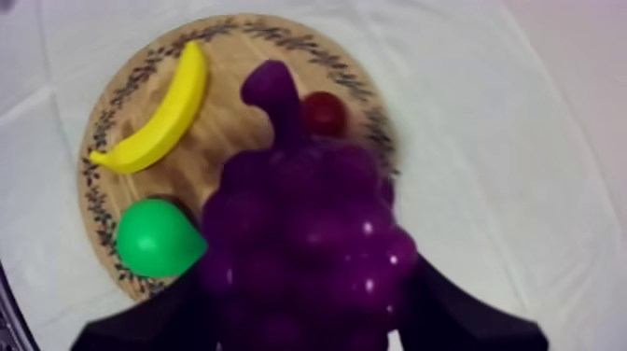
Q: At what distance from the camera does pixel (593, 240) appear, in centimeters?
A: 36.1 centimeters
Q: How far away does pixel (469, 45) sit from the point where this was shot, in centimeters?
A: 36.9 centimeters
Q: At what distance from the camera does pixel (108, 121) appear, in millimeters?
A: 305 millimeters
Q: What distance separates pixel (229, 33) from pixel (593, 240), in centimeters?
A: 48.9 centimeters
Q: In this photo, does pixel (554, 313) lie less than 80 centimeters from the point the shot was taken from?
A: yes
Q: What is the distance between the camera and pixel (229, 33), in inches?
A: 13.1 inches
